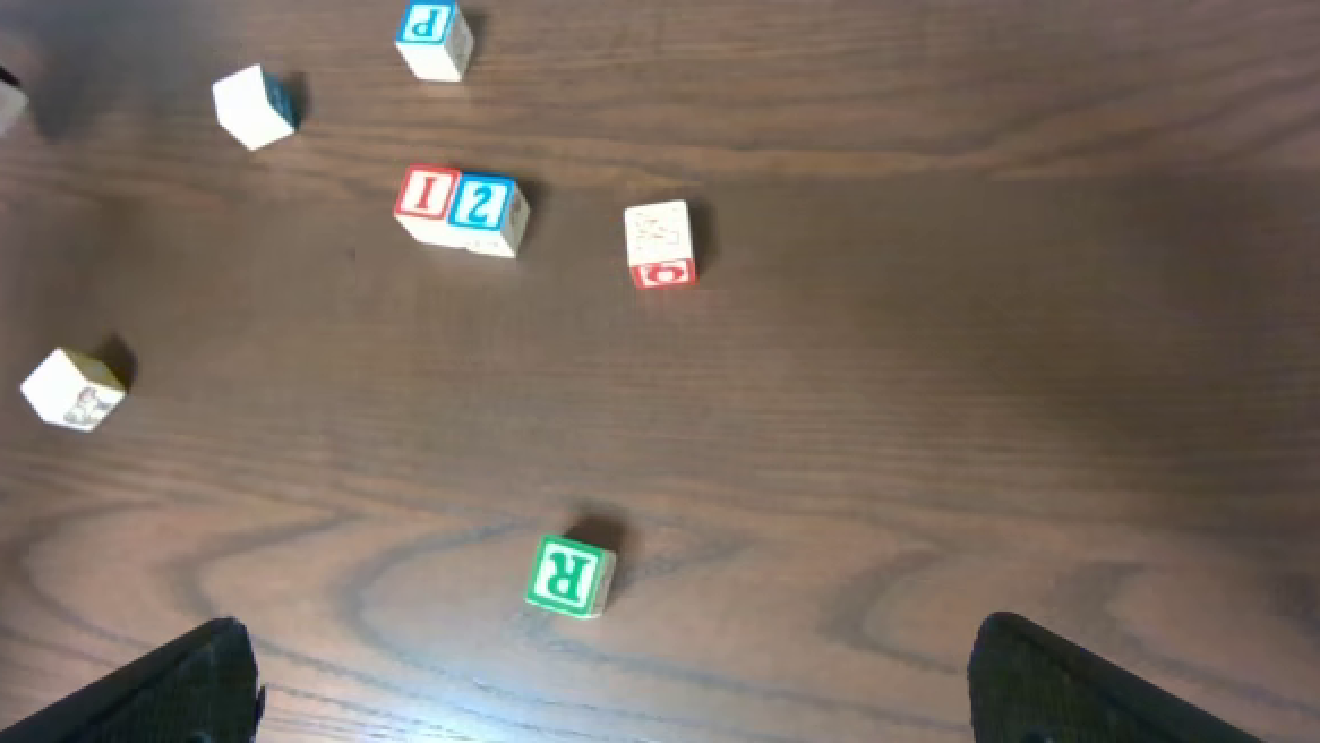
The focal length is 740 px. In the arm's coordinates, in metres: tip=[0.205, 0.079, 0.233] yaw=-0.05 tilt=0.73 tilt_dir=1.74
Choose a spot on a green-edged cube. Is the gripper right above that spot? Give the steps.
Green-edged cube: pixel (571, 576)
Spot straight below the gripper: (712, 633)
Gap right in the picture: about -0.057 m
Gap up in the picture: about 0.023 m
Picture right, in the arm's axes = (cos(yaw), sin(yaw)) = (cos(-0.05), sin(-0.05)) = (0.999, -0.050)
Picture up, in the arm's axes = (-sin(yaw), cos(yaw)) = (0.050, 0.999)
Move = gap right * picture right + gap up * picture up = -0.057 * (0.999, -0.050) + 0.023 * (0.050, 0.999) = (-0.056, 0.026) m
New position = tip + move = (0.205, 0.079) + (-0.056, 0.026) = (0.149, 0.105) m
Length of the move = sqrt((-0.056)^2 + 0.026^2) = 0.062 m
Lined up (within 0.02 m)? 0.062 >= 0.02, so no
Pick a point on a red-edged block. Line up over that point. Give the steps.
Red-edged block: pixel (431, 182)
Spot straight below the gripper: (712, 633)
Gap right in the picture: about -0.133 m
Gap up in the picture: about 0.221 m
Picture right, in the arm's axes = (cos(yaw), sin(yaw)) = (cos(-0.05), sin(-0.05)) = (0.999, -0.050)
Picture up, in the arm's axes = (-sin(yaw), cos(yaw)) = (0.050, 0.999)
Move = gap right * picture right + gap up * picture up = -0.133 * (0.999, -0.050) + 0.221 * (0.050, 0.999) = (-0.122, 0.227) m
New position = tip + move = (0.205, 0.079) + (-0.122, 0.227) = (0.083, 0.306) m
Length of the move = sqrt((-0.122)^2 + 0.227^2) = 0.258 m
Lined up already (within 0.02 m)? 0.258 >= 0.02, so no
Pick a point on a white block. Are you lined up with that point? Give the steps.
White block: pixel (73, 388)
Spot straight below the gripper: (712, 633)
Gap right in the picture: about -0.332 m
Gap up in the picture: about 0.123 m
Picture right, in the arm's axes = (cos(yaw), sin(yaw)) = (cos(-0.05), sin(-0.05)) = (0.999, -0.050)
Picture up, in the arm's axes = (-sin(yaw), cos(yaw)) = (0.050, 0.999)
Move = gap right * picture right + gap up * picture up = -0.332 * (0.999, -0.050) + 0.123 * (0.050, 0.999) = (-0.326, 0.139) m
New position = tip + move = (0.205, 0.079) + (-0.326, 0.139) = (-0.121, 0.218) m
Length of the move = sqrt((-0.326)^2 + 0.139^2) = 0.354 m
Lined up (within 0.02 m)? 0.354 >= 0.02, so no
